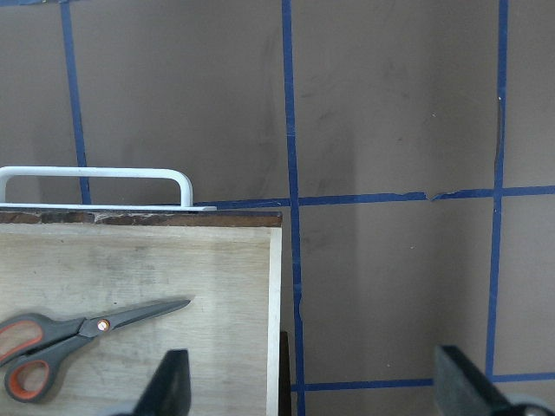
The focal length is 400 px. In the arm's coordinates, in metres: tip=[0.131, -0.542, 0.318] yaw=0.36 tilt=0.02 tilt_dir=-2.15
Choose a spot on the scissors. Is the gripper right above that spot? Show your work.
Scissors: at (41, 354)
Spot straight below the gripper: (294, 228)
Gap right in the picture ≈ -0.226 m
Gap up in the picture ≈ -0.088 m
Picture right, in the arm's axes = (cos(yaw), sin(yaw)) = (cos(0.36), sin(0.36)) = (0.936, 0.352)
Picture up, in the arm's axes = (-sin(yaw), cos(yaw)) = (-0.352, 0.936)
Move = gap right × picture right + gap up × picture up = -0.226 × (0.936, 0.352) + (-0.088) × (-0.352, 0.936) = (-0.181, -0.162) m
Goal = tip + move = (0.131, -0.542) + (-0.181, -0.162) = (-0.050, -0.704) m
Distance to move = √((-0.181)² + (-0.162)²) = 0.243 m
Lined up (within 0.02 m)? 0.243 ≥ 0.02, so no
